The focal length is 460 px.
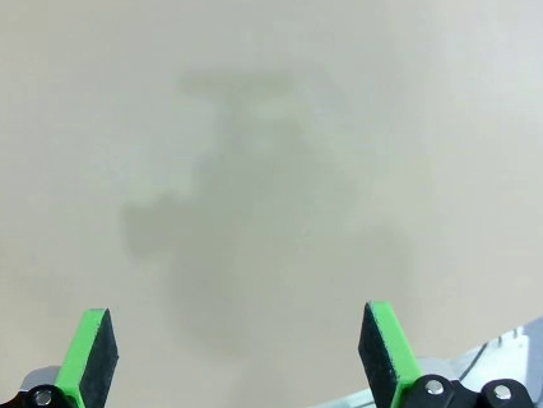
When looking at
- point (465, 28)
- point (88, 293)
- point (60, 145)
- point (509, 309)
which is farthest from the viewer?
point (509, 309)

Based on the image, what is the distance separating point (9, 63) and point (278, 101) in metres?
0.202

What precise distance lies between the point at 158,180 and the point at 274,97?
10.4 cm

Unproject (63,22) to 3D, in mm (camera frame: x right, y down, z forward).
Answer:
(-148, -130, 291)

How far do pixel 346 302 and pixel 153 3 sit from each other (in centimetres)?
27.7

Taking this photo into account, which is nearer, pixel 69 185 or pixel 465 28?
pixel 69 185

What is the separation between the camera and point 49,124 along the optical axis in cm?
30.1

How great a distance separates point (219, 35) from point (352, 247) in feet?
0.633

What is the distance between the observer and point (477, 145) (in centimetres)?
37.8

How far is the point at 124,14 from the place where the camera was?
29.9 centimetres

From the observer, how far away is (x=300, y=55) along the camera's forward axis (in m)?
0.332

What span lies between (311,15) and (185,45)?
0.098 meters

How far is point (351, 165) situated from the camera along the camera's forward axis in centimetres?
35.4

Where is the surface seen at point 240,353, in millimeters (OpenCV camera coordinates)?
(-24, 121, 361)

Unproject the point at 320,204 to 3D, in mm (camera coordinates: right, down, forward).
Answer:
(38, 1, 354)

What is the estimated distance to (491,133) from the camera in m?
0.379

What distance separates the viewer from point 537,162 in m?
0.397

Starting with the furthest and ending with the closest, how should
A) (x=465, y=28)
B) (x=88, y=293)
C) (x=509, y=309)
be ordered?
(x=509, y=309) > (x=465, y=28) > (x=88, y=293)

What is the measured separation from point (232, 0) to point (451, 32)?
0.615 ft

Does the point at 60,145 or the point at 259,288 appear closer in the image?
the point at 60,145

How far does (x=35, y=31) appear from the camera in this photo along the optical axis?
0.941 feet

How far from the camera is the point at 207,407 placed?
364 mm
